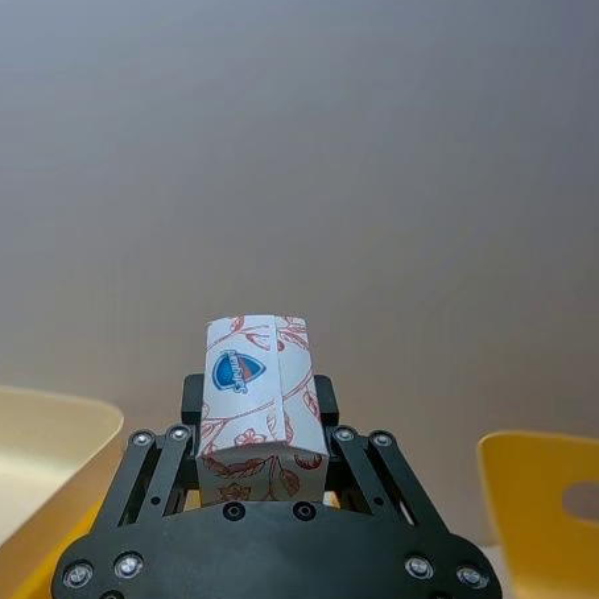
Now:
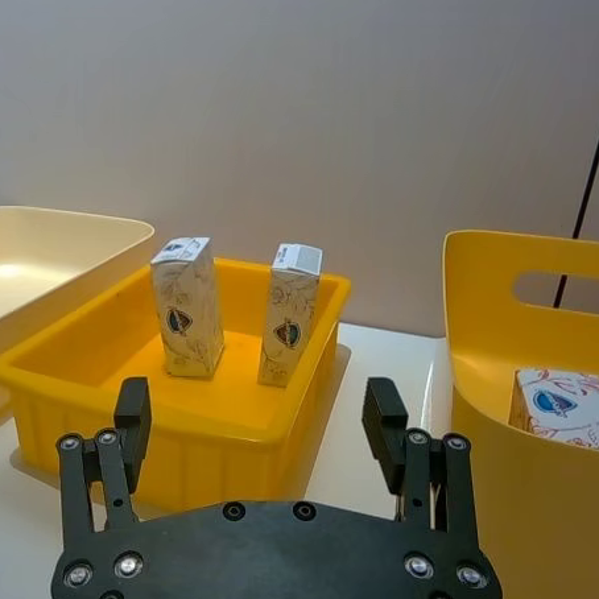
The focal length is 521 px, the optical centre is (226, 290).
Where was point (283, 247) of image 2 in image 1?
hidden
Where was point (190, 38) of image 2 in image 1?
[159, 207]
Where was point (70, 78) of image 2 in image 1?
[24, 246]
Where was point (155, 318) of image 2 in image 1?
hidden
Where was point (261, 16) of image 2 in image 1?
[239, 185]
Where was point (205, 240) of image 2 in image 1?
hidden
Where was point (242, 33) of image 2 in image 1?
[217, 203]
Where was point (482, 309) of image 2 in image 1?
[528, 526]
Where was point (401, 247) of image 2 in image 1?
[418, 438]
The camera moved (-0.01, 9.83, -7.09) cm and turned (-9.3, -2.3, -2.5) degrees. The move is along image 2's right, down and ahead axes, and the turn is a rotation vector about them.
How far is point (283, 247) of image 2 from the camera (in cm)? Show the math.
In image 1: hidden, so can't triangulate
Depth by eye ≈ 41.7 cm
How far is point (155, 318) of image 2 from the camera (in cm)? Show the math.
In image 1: hidden, so can't triangulate
Depth by eye ≈ 48.1 cm
